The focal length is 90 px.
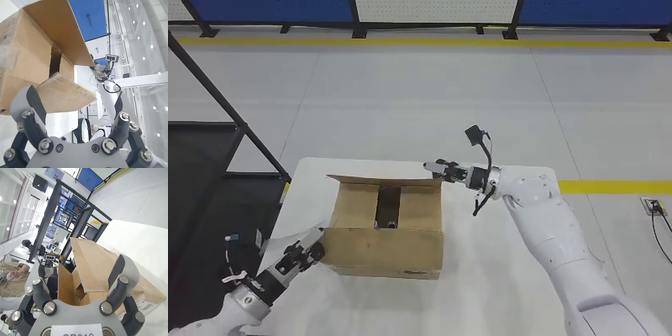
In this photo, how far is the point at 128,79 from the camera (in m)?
5.473

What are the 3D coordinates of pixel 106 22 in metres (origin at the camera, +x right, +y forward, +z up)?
(0.646, 2.536, 1.789)

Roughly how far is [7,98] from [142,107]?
7.219 meters

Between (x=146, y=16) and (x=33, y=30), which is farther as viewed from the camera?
(x=146, y=16)

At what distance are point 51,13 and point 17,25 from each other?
80 millimetres

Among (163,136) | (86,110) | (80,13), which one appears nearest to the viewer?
(80,13)

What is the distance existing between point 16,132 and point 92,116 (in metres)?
2.947

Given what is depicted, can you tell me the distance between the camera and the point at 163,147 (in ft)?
14.263

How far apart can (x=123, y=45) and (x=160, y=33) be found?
83.09 inches

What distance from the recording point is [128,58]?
6010 mm

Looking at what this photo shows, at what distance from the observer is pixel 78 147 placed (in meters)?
0.057

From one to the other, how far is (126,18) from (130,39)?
145.3 centimetres

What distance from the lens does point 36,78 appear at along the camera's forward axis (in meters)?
0.200

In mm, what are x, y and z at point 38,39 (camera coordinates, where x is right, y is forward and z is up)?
(-120, 220, 119)

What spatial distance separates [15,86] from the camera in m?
0.149

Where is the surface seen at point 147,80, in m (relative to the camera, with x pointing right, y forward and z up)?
(3.442, 4.783, 0.197)

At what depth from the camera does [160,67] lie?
4.409 m

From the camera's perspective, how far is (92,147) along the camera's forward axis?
0.191ft

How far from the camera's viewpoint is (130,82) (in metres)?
5.398

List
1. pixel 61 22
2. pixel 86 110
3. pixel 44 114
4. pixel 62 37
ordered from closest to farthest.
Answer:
pixel 44 114, pixel 61 22, pixel 62 37, pixel 86 110

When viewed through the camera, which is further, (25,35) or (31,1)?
(31,1)

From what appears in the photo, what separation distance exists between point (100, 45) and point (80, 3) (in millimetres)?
1700

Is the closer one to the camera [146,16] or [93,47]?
[93,47]
